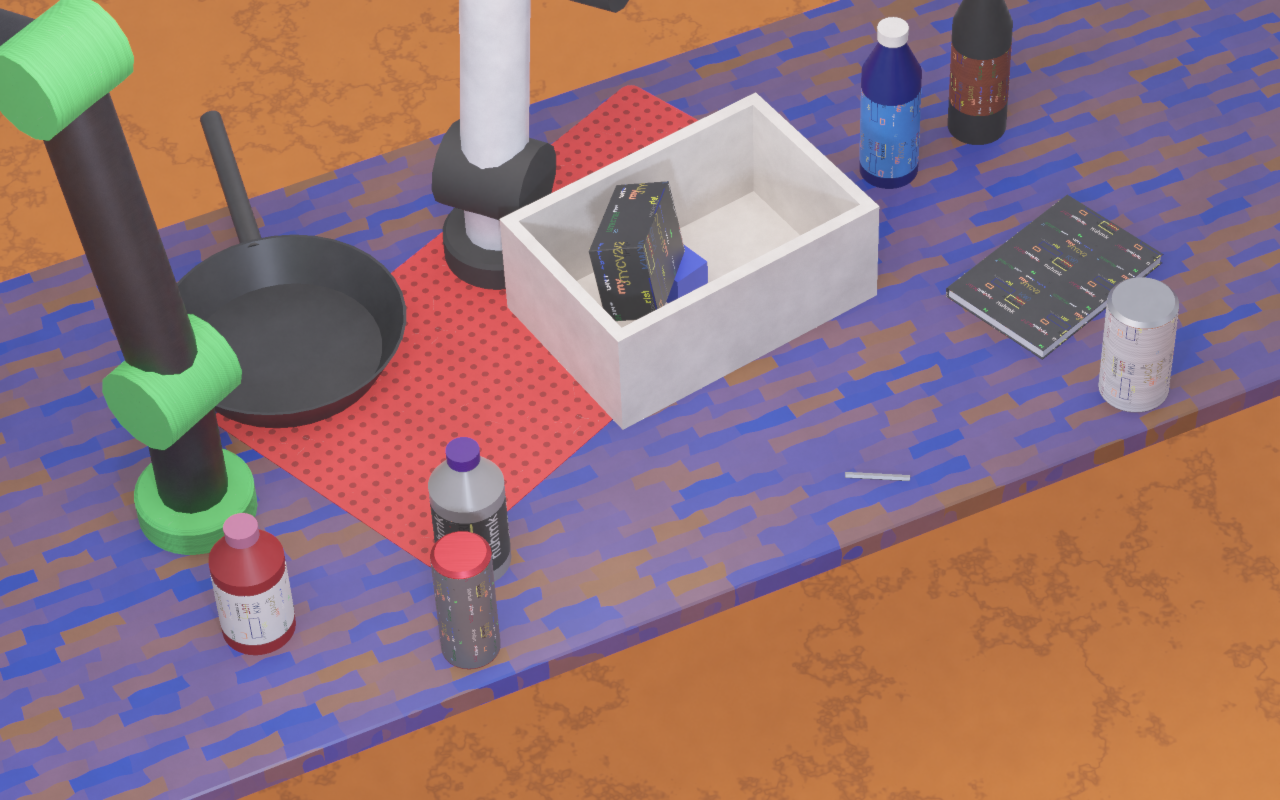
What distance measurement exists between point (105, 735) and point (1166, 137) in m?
1.24

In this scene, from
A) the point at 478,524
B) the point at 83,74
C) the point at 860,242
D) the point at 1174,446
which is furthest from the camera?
the point at 1174,446

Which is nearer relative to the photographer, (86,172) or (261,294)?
(86,172)

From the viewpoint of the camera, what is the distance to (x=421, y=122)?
431.8cm

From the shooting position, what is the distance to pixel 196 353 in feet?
9.59

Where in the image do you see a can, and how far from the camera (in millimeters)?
(1138,344), 3053 millimeters

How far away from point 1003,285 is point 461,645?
26.81 inches

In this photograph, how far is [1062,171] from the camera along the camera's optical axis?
335.2 centimetres

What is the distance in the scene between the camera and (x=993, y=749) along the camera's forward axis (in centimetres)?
360.6

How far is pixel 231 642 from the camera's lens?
2.96 meters

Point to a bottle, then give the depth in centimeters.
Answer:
(890,109), 326.4 centimeters

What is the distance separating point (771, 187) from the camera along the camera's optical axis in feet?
10.83

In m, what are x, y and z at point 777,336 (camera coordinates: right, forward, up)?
(0.132, 3.185, 0.061)

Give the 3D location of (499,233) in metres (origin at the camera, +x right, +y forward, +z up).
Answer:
(-0.137, 3.233, 0.162)

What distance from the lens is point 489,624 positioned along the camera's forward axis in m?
2.91

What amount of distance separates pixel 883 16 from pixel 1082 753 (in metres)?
0.82

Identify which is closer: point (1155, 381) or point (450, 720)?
point (1155, 381)

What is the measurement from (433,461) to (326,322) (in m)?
0.21

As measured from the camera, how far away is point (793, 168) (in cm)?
324.2
